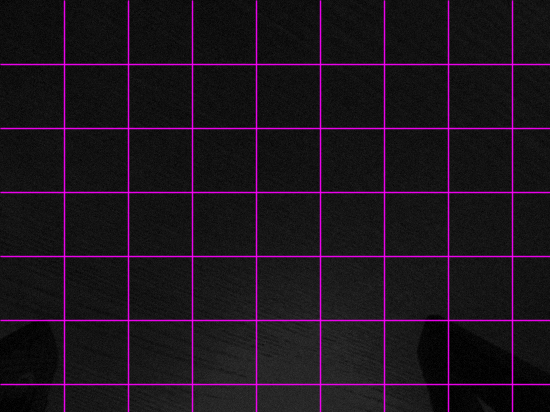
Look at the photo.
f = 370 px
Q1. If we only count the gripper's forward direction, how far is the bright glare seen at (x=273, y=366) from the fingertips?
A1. 2.5 in or so.

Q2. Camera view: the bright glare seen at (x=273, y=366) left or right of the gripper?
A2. Right, I think.

